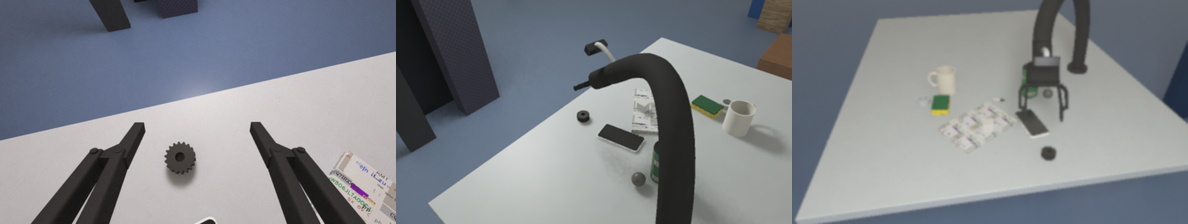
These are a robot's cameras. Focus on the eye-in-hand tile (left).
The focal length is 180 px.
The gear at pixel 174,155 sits 12.0 cm from the gripper's fingertips.
